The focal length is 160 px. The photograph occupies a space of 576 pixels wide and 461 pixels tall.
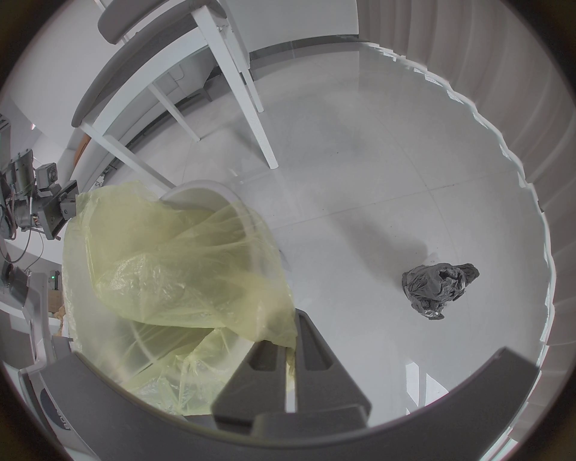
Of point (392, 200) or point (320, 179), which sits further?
point (320, 179)

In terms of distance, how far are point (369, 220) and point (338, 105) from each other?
0.497m

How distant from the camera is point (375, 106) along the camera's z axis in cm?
46.3

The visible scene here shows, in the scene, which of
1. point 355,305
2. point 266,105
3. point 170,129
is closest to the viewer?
point 355,305

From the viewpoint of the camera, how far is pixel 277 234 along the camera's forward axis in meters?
0.385

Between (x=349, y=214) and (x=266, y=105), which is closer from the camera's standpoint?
(x=349, y=214)

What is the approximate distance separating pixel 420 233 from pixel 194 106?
1.500 meters

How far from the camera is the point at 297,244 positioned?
14.33 inches

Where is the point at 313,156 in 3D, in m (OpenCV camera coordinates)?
(0.076, -0.225, 0.437)

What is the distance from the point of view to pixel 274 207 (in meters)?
0.410

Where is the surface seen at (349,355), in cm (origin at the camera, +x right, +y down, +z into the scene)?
(13.1, 26.2, 26.2)

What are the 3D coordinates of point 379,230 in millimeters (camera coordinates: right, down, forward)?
(211, -3, 330)

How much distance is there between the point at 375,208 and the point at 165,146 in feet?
3.806

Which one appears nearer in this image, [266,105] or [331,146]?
[331,146]

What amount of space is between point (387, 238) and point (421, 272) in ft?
0.450

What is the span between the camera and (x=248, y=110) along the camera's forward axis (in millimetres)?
271

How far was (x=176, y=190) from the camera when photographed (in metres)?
0.151

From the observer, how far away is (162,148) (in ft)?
2.445

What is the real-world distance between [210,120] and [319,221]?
2.687 feet

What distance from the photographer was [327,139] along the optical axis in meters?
0.448

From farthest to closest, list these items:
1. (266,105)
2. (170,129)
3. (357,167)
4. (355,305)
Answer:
(170,129) → (266,105) → (357,167) → (355,305)

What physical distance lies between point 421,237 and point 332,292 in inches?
9.89

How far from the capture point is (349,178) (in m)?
0.387
